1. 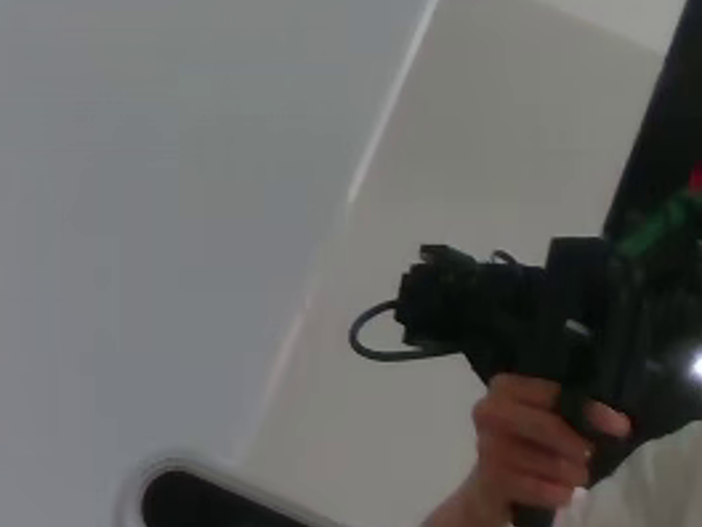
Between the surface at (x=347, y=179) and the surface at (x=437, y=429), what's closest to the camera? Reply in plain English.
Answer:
The surface at (x=347, y=179) is closest.
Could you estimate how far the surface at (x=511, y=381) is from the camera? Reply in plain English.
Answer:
It's 91.7 cm away.
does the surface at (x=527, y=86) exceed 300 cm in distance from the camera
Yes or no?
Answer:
No.
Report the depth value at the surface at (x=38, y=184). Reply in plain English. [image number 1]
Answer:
79.2 cm, roughly.
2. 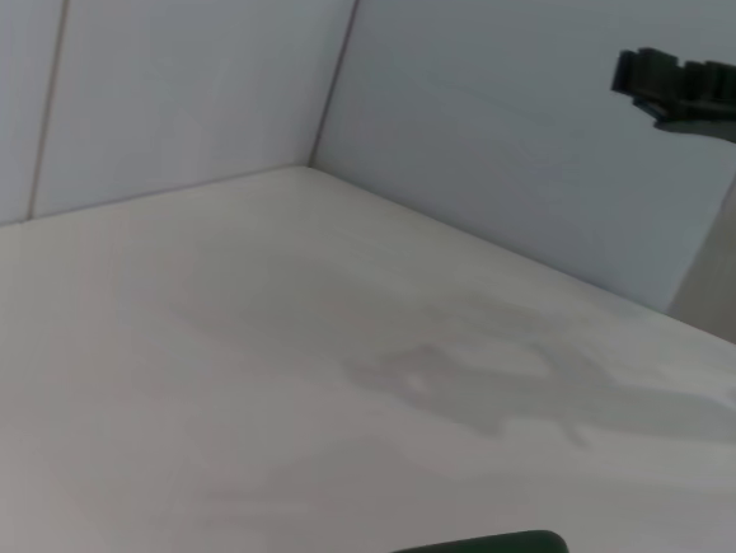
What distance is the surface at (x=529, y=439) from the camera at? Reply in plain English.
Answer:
Somewhere near 42.6 cm.
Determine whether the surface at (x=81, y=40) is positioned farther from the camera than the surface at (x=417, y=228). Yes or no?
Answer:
No.
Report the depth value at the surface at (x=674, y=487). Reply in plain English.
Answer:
Its depth is about 42.7 cm.
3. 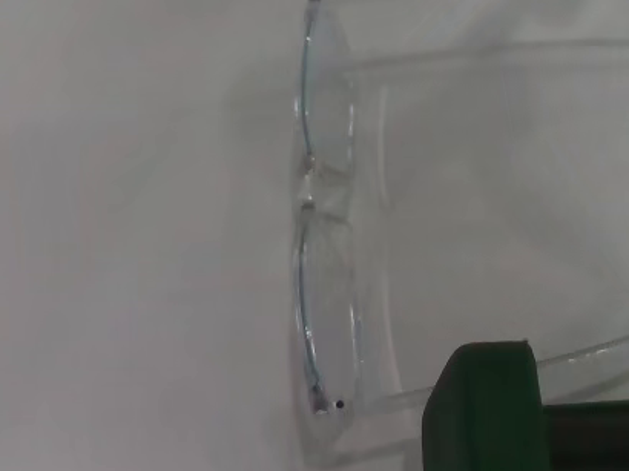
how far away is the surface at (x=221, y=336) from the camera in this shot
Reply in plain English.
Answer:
It's 32.4 cm away.
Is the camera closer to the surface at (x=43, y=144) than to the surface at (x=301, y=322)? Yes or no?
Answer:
No.
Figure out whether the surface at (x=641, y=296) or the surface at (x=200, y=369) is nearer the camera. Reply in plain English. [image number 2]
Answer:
The surface at (x=200, y=369) is closer.
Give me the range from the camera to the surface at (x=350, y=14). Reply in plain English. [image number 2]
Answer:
The depth is 75.4 cm.
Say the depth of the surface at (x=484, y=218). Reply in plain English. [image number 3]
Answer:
Estimated at 31.0 cm.
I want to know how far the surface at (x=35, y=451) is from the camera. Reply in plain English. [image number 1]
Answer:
Maybe 76.2 cm.
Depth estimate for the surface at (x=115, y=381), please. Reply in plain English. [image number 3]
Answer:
33.0 cm.
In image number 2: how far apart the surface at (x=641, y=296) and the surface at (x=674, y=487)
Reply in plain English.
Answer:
My estimate is 33.8 cm.
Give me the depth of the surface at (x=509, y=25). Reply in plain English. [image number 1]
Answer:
Approximately 188.3 cm.
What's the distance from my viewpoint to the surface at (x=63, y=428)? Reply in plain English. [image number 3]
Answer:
Roughly 33.0 cm from the viewpoint.
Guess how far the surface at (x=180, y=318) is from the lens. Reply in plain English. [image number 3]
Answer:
Approximately 33.1 cm.
